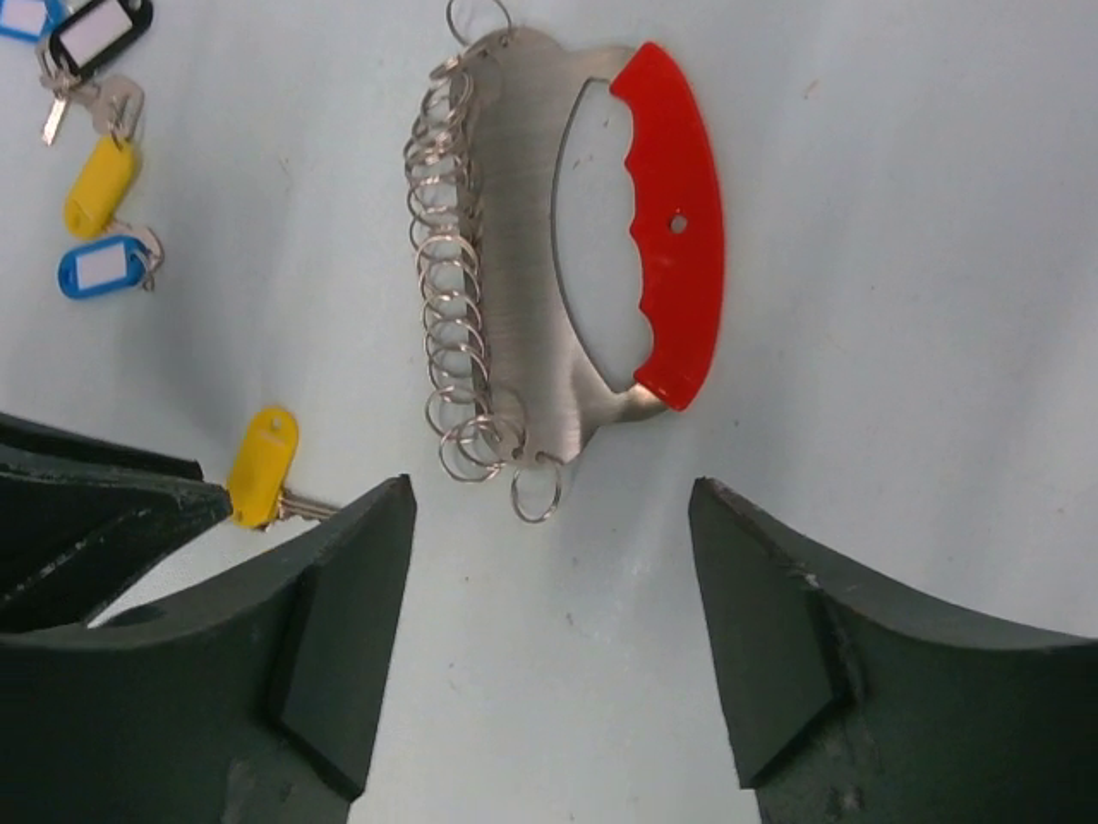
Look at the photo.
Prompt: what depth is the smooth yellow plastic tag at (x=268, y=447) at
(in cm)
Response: Roughly 26.1cm.

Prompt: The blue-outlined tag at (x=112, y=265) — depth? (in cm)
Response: 27.8cm or so.

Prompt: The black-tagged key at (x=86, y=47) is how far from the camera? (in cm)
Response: It's roughly 27.5cm from the lens.

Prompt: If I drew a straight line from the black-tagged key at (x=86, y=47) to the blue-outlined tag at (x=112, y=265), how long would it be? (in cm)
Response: Straight line: 9.0cm.

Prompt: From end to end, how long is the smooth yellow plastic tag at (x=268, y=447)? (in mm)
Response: I make the smooth yellow plastic tag at (x=268, y=447) about 48mm.

